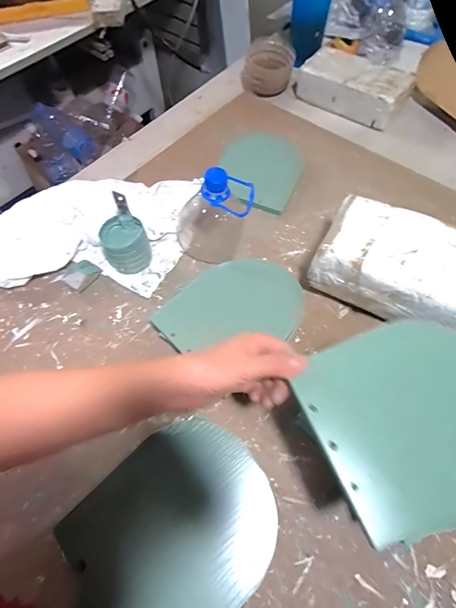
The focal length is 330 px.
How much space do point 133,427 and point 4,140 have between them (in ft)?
4.620

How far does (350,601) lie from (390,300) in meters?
0.326

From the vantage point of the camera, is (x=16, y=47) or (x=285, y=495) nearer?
(x=285, y=495)

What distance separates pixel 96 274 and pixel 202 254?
6.59 inches

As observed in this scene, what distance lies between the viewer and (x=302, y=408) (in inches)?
11.29

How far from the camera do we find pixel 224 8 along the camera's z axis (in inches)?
48.17

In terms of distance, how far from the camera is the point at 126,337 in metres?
0.474

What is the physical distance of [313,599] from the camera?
1.100 feet

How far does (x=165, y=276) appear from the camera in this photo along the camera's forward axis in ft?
1.694

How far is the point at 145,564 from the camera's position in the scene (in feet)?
0.899

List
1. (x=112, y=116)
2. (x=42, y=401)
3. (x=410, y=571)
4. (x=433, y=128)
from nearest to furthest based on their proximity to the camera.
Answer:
(x=42, y=401) < (x=410, y=571) < (x=433, y=128) < (x=112, y=116)

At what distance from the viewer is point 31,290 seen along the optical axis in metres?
0.513

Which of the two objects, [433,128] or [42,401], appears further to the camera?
[433,128]

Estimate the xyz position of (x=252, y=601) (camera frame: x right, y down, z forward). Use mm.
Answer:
(25, 301, 333)

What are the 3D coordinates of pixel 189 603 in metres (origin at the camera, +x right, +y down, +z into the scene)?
(-0.031, 0.239, 0.262)

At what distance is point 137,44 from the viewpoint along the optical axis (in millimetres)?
1460

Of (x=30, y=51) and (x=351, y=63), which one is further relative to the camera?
(x=30, y=51)

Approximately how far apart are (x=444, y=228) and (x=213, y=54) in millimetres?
1438

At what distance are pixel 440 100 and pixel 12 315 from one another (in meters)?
0.886

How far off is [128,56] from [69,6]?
52.8 centimetres

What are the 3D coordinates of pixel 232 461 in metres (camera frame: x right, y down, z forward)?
(0.004, 0.150, 0.315)

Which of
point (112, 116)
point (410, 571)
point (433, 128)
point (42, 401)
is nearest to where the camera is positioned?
point (42, 401)

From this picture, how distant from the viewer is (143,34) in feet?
4.691
